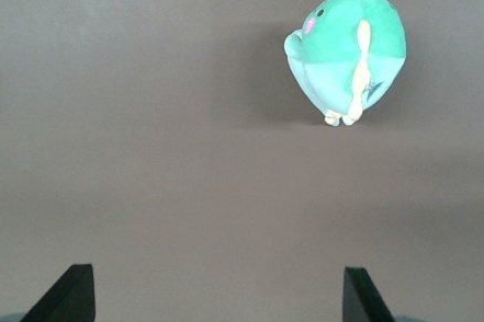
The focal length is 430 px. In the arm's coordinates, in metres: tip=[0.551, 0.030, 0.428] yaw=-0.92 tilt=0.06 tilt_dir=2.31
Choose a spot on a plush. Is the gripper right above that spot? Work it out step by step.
Plush: pixel (347, 55)
Where the gripper would land: (259, 128)
Offset right in the image ~ 0.090 m
Offset up in the image ~ 0.094 m
Image right, in the arm's axes = (cos(yaw), sin(yaw)) = (cos(-0.92), sin(-0.92)) = (0.606, -0.796)
Image up, in the arm's axes = (-sin(yaw), cos(yaw)) = (0.796, 0.606)
Move = offset right * image right + offset up * image up = 0.090 * (0.606, -0.796) + 0.094 * (0.796, 0.606) = (0.129, -0.015) m
New position = tip + move = (0.551, 0.030) + (0.129, -0.015) = (0.680, 0.015) m
Length of the move = sqrt(0.129**2 + (-0.015)**2) = 0.130 m
Lined up (within 0.02 m)? 0.130 >= 0.02, so no
